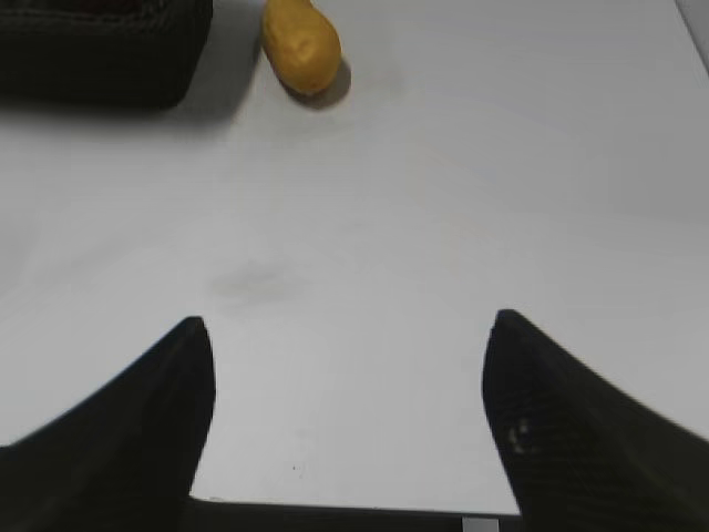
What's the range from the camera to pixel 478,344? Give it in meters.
Roughly 0.337 m.
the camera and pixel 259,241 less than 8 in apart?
No.
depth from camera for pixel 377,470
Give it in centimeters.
Roughly 29.7 cm.
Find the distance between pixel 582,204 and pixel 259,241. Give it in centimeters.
Roughly 23.3 cm.
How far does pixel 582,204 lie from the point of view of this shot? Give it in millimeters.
Roughly 393 mm.
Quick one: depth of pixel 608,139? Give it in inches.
Roughly 16.8 in.
